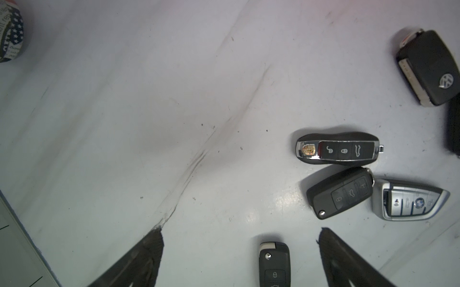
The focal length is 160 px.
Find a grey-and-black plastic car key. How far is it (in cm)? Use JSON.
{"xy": [273, 251], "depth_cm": 16.8}
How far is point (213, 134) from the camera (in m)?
0.16
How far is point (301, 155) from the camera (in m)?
0.16
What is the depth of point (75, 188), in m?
0.17
